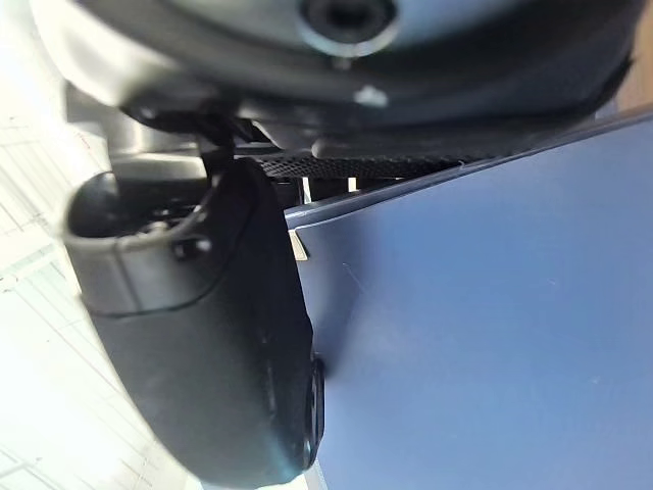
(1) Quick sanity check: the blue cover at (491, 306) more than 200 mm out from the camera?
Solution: nope
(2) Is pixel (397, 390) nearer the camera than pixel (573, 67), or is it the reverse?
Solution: Pixel (573, 67) is closer to the camera.
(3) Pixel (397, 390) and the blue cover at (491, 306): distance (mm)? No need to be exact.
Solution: Close to 48 mm.
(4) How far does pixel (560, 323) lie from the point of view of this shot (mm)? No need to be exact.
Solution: About 109 mm.
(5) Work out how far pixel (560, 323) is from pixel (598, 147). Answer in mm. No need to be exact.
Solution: Just about 59 mm.
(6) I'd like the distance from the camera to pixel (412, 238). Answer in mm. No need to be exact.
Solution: Around 100 mm.
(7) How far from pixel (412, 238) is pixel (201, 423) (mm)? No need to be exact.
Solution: It comes to 76 mm.
